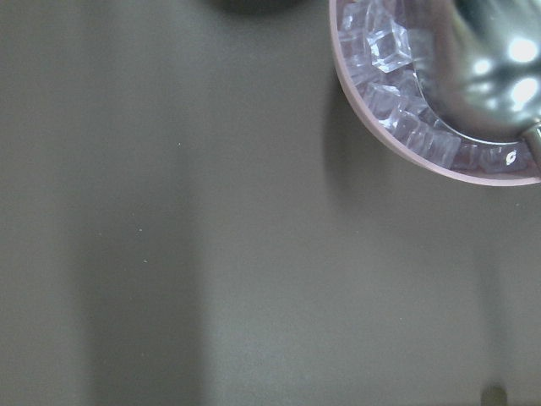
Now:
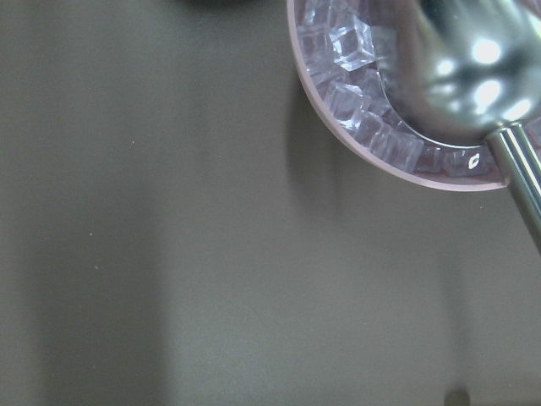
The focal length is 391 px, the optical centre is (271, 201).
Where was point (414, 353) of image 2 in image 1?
[450, 349]
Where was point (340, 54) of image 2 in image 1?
[377, 57]
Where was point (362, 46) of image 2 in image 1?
[399, 48]
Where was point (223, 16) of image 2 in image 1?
[263, 24]
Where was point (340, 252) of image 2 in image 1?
[376, 248]
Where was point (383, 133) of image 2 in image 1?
[420, 131]
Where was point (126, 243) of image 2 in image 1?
[172, 238]
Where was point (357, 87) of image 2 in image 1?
[395, 88]
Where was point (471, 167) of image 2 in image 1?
[508, 163]
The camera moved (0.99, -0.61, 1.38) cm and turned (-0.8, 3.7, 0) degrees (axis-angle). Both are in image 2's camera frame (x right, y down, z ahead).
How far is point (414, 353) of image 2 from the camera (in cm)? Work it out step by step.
In image 1: (450, 349)
Lens distortion: small
Without the rotation = (450, 349) rotated by (0.8, -3.7, 0) degrees = (419, 339)
Disparity in y = 339 - 353 = -14 px
Pixels from centre = 339 - 201 = 138 px
Depth = (focal length * move down - pixels from centre * move ahead) / disparity = (391 * (-0.61) - 138 * 1.38) / (-14) = (-238.51 - 190.44) / (-14) = -428.95 / (-14) = 30.6 cm
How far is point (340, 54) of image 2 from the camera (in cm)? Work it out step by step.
In image 1: (377, 57)
Lens distortion: small
Without the rotation = (377, 57) rotated by (0.8, -3.7, 0) degrees = (351, 53)
Disparity in x = 351 - 340 = 11 px
Pixels from centre = 351 - 271 = 80 px
Depth = (focal length * move right - pixels from centre * move ahead) / disparity = (391 * 0.99 - 80 * 1.38) / 11 = (387.09 - 110.4) / 11 = 276.69 / 11 = 25.2 cm
